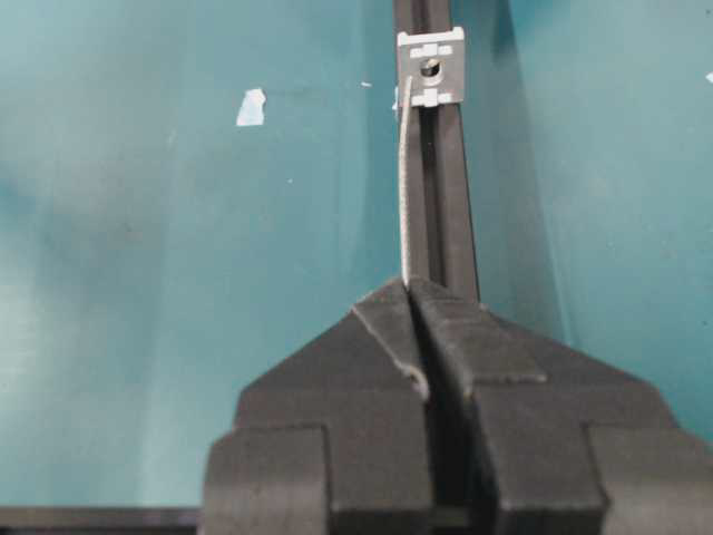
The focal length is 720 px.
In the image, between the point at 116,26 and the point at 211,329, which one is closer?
the point at 211,329

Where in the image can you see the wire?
(403, 180)

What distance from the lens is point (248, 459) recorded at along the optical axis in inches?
2.90

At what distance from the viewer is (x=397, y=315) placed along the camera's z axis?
121 millimetres

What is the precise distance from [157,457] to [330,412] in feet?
0.524

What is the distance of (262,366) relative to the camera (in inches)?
9.26

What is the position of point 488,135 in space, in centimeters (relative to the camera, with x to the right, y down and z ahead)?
(5.1, -5.3, 27.0)

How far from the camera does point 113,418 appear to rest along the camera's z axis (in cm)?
23.2

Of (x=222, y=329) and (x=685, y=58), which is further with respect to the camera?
(x=685, y=58)

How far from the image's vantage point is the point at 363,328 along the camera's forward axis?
0.114 metres

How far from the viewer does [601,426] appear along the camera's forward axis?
0.080 m

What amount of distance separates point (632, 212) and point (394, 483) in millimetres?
202

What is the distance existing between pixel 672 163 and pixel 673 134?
0.013 meters

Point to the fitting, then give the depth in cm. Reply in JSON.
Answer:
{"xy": [432, 66], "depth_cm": 21.7}

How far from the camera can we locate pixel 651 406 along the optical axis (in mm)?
83

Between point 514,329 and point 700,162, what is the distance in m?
0.180

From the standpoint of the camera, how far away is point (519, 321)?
23.3 cm

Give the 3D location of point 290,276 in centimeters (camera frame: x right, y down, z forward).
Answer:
(-2.1, 0.0, 25.0)

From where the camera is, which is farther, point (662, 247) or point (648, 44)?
point (648, 44)
